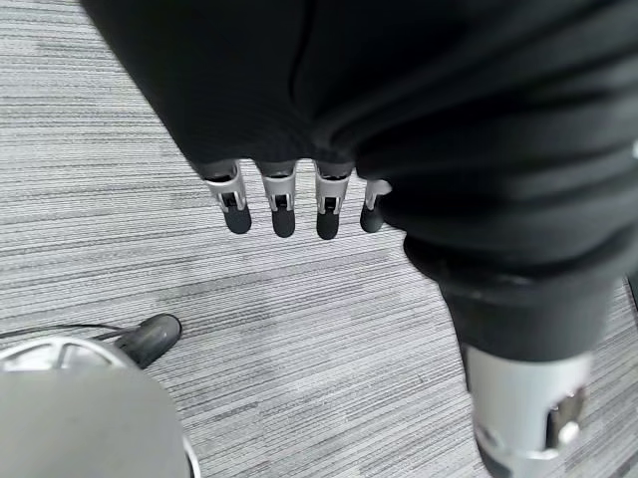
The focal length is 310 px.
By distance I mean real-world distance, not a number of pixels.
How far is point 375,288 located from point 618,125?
71.2 cm

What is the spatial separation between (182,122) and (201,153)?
14 mm

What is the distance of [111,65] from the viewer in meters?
0.574

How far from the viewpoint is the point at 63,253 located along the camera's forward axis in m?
0.511

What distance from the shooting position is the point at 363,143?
6.6cm

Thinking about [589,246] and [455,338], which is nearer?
[589,246]

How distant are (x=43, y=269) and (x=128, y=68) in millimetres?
608

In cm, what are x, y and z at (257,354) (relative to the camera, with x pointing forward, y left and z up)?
(61.4, 13.0, -18.6)

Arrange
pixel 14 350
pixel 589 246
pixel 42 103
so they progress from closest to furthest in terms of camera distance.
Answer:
1. pixel 589 246
2. pixel 14 350
3. pixel 42 103

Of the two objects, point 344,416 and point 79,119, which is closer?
point 79,119

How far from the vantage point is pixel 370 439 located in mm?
695

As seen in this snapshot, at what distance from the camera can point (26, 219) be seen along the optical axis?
0.497 metres

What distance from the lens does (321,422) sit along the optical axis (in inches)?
25.69

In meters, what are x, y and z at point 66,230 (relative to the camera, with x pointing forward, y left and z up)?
(0.517, 0.428, 0.051)

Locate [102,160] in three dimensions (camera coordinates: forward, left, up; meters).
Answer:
(0.549, 0.392, 0.178)

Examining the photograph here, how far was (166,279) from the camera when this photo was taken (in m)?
0.565

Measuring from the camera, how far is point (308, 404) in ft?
2.117

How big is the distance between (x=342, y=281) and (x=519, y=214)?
0.663 metres

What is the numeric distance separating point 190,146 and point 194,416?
1.984ft

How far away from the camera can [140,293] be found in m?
0.546

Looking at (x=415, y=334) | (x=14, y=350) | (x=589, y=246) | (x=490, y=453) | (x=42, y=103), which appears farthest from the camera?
(x=415, y=334)

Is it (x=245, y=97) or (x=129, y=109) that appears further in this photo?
(x=129, y=109)

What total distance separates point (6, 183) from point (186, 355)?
1.319ft
